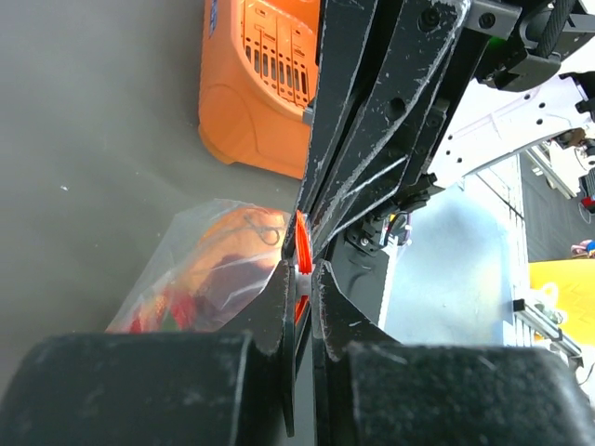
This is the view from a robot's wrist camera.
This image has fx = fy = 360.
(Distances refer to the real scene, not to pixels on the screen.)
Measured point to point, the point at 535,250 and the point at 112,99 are 330.1 cm apart.
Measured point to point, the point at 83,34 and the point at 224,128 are 21.5 cm apart.
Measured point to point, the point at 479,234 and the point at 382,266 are 38.7 cm apart.
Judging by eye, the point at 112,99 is 44.3 cm from the camera.
